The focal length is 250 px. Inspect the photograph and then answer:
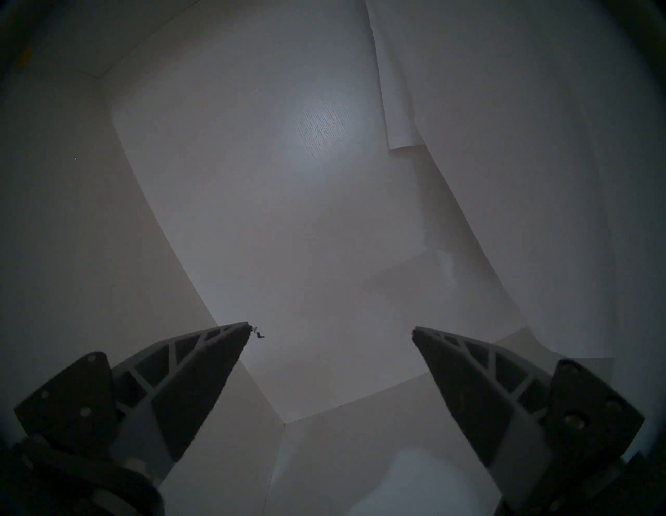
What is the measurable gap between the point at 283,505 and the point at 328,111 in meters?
0.760

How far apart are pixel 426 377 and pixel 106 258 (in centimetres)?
68.3

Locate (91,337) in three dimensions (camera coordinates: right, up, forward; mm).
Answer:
(-336, -109, 290)

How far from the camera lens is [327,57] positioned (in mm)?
421

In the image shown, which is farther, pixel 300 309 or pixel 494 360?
pixel 300 309

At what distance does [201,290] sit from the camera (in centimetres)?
54.2

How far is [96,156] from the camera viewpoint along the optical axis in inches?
15.57

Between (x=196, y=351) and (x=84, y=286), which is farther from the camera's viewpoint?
(x=84, y=286)

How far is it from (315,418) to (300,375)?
0.132 m

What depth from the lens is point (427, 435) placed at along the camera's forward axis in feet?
1.426

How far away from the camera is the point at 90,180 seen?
0.371 metres

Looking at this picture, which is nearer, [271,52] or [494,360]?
[494,360]

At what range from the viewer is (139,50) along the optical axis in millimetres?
414

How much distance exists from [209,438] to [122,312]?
265 mm

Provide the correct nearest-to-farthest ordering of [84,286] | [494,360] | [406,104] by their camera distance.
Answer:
[494,360] → [84,286] → [406,104]

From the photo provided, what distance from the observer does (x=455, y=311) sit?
0.527 metres

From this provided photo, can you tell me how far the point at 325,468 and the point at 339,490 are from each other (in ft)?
0.219

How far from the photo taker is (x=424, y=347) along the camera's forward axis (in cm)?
10.1

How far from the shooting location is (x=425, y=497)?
326mm

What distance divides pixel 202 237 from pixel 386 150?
41.0 centimetres

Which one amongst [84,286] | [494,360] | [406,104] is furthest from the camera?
[406,104]

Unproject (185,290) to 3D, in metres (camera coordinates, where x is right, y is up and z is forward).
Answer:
(-0.310, -0.066, 0.509)

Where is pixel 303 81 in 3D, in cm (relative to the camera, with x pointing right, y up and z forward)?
(-5.2, 32.9, 43.4)
